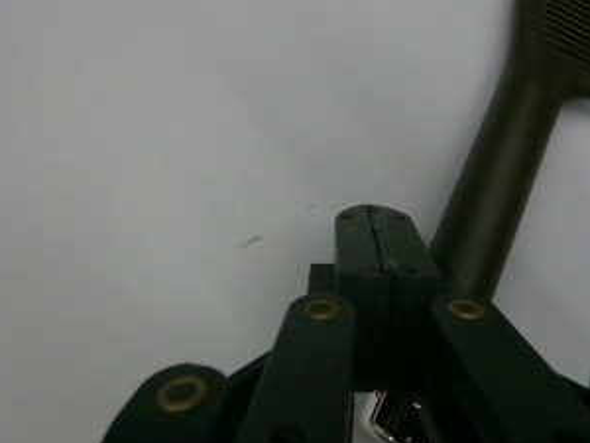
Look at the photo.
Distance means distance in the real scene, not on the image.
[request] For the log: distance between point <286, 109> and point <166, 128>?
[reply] 1.4 inches
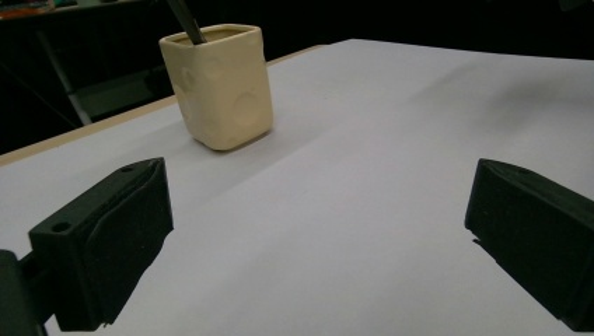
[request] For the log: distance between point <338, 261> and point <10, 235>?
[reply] 10.3 inches
